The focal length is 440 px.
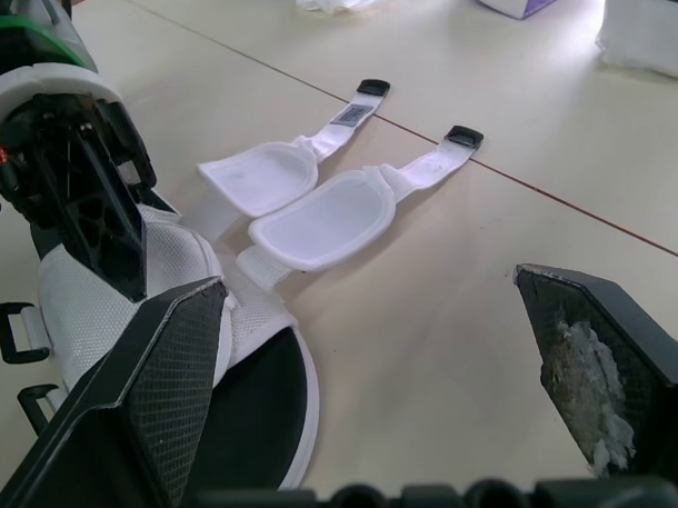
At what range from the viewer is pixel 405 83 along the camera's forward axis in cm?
34.6

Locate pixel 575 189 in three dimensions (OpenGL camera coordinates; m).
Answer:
(0.144, 0.039, -0.260)

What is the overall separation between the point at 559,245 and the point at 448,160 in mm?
88

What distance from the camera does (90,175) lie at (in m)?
0.153

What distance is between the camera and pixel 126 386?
0.060 m

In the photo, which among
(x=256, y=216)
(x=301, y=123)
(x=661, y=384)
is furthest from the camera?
(x=301, y=123)

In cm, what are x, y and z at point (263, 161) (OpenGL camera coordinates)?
(-4.7, 5.7, -27.1)

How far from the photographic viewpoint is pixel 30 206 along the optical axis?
0.165m

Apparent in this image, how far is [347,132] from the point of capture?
0.307 meters

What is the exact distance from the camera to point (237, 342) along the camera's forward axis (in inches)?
7.78

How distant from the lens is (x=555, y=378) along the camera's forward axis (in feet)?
0.273

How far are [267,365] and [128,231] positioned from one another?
85 millimetres

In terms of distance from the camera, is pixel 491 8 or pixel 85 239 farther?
pixel 491 8

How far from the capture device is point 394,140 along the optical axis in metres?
0.305

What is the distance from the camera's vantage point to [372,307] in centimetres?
22.5

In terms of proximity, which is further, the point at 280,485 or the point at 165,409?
the point at 280,485

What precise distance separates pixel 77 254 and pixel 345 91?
10.10 inches

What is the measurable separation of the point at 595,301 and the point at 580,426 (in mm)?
22

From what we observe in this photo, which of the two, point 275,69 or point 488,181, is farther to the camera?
point 275,69

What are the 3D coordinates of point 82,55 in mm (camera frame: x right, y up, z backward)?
(-107, 83, -178)

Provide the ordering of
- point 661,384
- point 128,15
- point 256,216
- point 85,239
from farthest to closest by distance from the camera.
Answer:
point 128,15
point 256,216
point 85,239
point 661,384

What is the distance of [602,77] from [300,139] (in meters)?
0.237

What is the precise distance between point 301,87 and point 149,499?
1.165 ft
